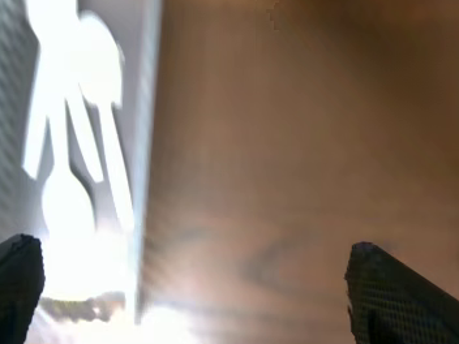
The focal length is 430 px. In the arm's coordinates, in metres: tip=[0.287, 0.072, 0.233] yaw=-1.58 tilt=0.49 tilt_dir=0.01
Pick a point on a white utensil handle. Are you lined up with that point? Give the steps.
White utensil handle: pixel (119, 179)
Going straight down, the gripper lands at: (195, 178)
Error right in the image ≈ -0.061 m
Error up in the image ≈ -0.001 m
Image right, in the arm's axes = (cos(yaw), sin(yaw)) = (cos(-1.58), sin(-1.58)) = (-0.009, -1.000)
Image up, in the arm's axes = (-sin(yaw), cos(yaw)) = (1.000, -0.009)
Move = error right · image right + error up · image up = -0.061 · (-0.009, -1.000) + (-0.001) · (1.000, -0.009) = (0.000, 0.061) m
Goal = tip + move = (0.287, 0.072) + (0.000, 0.061) = (0.287, 0.133) m
Distance to move = √(0.000² + 0.061²) = 0.061 m
Lined up (within 0.02 m)? 0.061 ≥ 0.02, so no
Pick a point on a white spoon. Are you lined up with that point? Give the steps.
White spoon: pixel (101, 80)
Going straight down, the gripper lands at: (195, 178)
Error right in the image ≈ -0.076 m
Error up in the image ≈ 0.078 m
Image right, in the arm's axes = (cos(yaw), sin(yaw)) = (cos(-1.58), sin(-1.58)) = (-0.009, -1.000)
Image up, in the arm's axes = (-sin(yaw), cos(yaw)) = (1.000, -0.009)
Move = error right · image right + error up · image up = -0.076 · (-0.009, -1.000) + 0.078 · (1.000, -0.009) = (0.079, 0.075) m
Goal = tip + move = (0.287, 0.072) + (0.079, 0.075) = (0.366, 0.147) m
Distance to move = √(0.079² + 0.075²) = 0.109 m
Lined up (within 0.02 m)? 0.109 ≥ 0.02, so no
